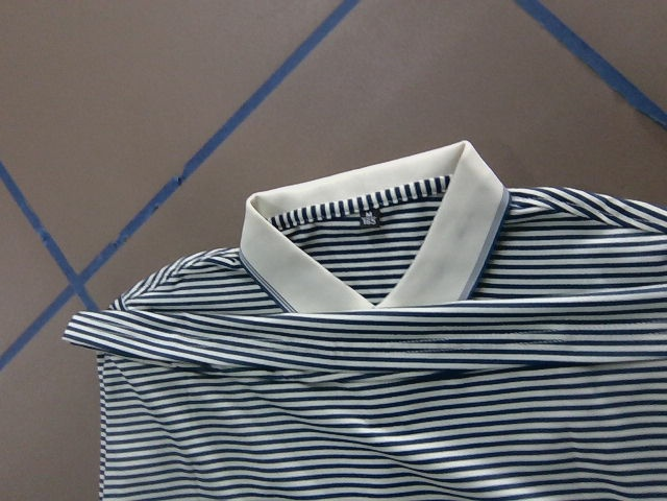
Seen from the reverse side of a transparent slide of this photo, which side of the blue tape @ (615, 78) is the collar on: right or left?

Right

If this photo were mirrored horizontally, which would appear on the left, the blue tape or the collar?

The blue tape

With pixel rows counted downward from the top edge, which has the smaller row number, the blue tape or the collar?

The blue tape

